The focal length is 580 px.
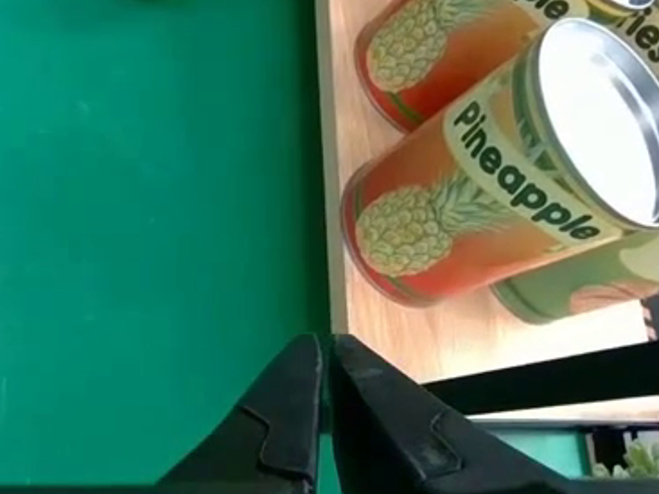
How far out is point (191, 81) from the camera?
0.884 feet

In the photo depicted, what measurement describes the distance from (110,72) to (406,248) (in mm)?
149

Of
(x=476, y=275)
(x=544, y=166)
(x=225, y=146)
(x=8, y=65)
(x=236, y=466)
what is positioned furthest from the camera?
(x=225, y=146)

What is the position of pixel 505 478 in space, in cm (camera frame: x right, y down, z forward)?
(1.8, 2.4, 6.0)

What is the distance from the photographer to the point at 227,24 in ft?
0.96

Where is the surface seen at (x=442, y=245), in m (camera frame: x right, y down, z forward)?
(0.037, 0.000, 0.196)

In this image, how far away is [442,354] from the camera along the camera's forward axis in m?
0.24

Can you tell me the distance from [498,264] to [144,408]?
0.14m

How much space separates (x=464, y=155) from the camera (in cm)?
17.9

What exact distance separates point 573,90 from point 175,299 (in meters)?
0.16

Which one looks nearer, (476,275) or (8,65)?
(476,275)

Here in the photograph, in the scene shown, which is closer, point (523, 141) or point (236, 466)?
point (236, 466)

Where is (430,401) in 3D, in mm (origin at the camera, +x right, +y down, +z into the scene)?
(13, 20, 78)

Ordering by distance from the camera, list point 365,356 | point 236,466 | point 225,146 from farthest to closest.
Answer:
point 225,146 > point 365,356 > point 236,466

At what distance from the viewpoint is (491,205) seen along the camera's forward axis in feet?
0.58

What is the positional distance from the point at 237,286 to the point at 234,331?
1.9 cm

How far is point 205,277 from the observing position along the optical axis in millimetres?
240

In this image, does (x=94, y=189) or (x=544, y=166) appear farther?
(x=94, y=189)

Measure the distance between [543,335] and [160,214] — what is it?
178 millimetres

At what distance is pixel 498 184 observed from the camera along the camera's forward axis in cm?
17.3

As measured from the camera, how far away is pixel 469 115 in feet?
0.59

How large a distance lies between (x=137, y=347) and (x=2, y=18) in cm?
14.5

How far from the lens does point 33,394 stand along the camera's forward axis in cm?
19.1
